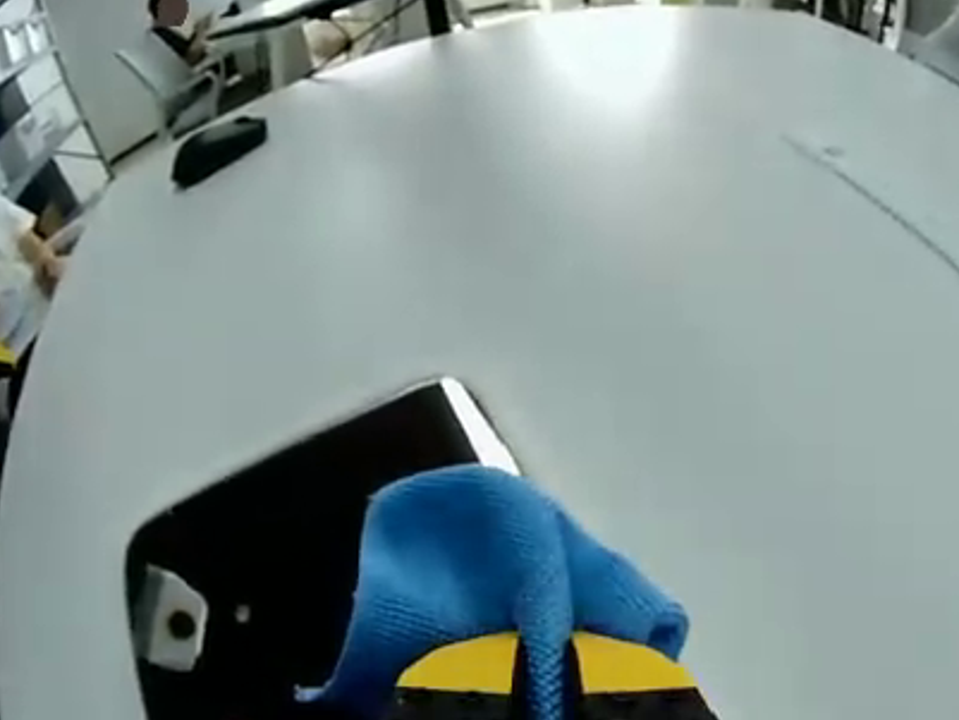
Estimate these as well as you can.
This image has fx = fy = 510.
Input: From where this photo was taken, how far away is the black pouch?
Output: 33.8 centimetres
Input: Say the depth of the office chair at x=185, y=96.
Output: 151.7 centimetres
